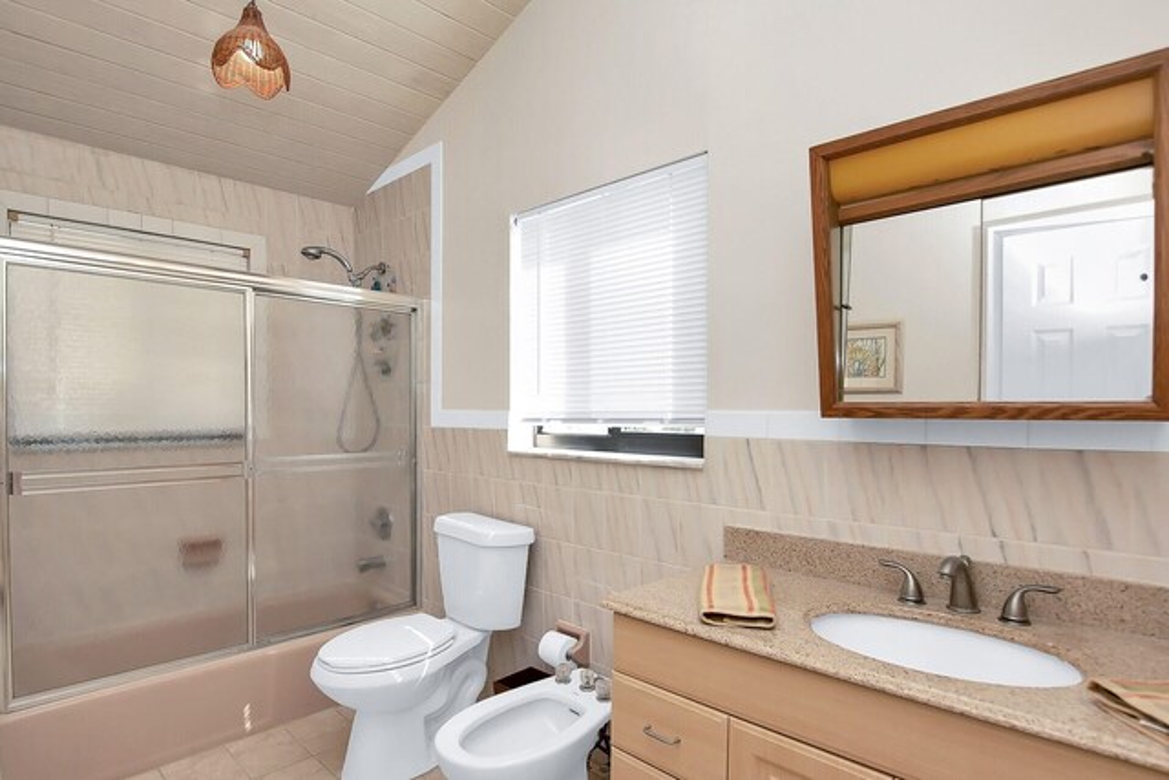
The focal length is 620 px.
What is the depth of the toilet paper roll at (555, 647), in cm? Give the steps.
Edge pixels: (567, 634), (549, 666)
Real size ≈ 12.0 cm
Apparent size = √((567 - 549)² + (666 - 634)²) = 37 px
Distance = focal length · real size / apparent size = 620 · 12.0 / 37 = 201.1 cm
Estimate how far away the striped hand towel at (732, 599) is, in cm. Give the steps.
Edge pixels: (699, 604), (774, 604)
Real size ≈ 15.8 cm
Apparent size = 774 - 699 = 75 px
Distance = focal length · real size / apparent size = 620 · 15.8 / 75 = 130.6 cm
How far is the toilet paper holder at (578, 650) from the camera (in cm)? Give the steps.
Edge pixels: (561, 620), (588, 667)
Real size ≈ 17.9 cm
Apparent size = √((588 - 561)² + (667 - 620)²) = 54 px
Distance = focal length · real size / apparent size = 620 · 17.9 / 54 = 205.5 cm
